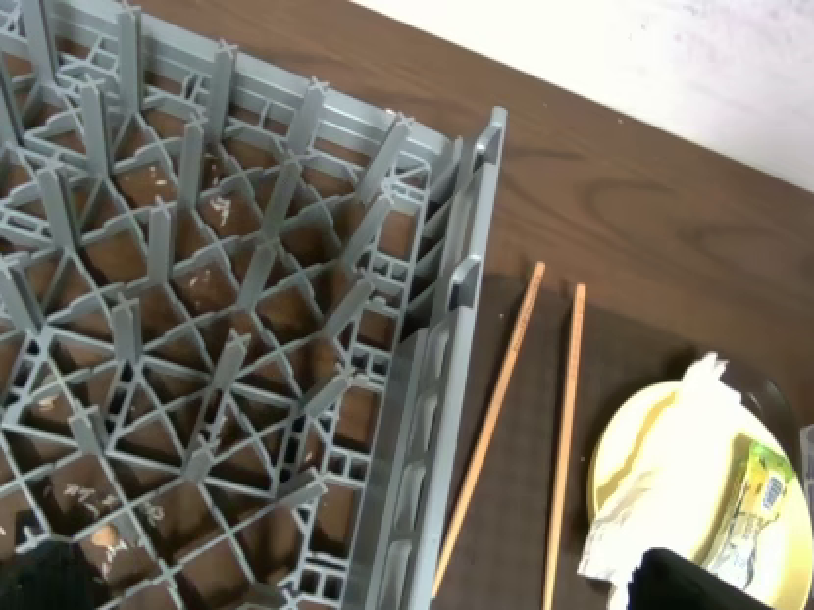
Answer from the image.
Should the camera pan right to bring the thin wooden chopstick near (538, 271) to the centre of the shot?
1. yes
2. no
1. yes
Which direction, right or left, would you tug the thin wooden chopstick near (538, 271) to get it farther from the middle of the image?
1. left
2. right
2. right
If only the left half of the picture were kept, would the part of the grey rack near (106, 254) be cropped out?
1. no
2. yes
1. no
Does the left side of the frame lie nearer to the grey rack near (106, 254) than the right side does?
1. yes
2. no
1. yes
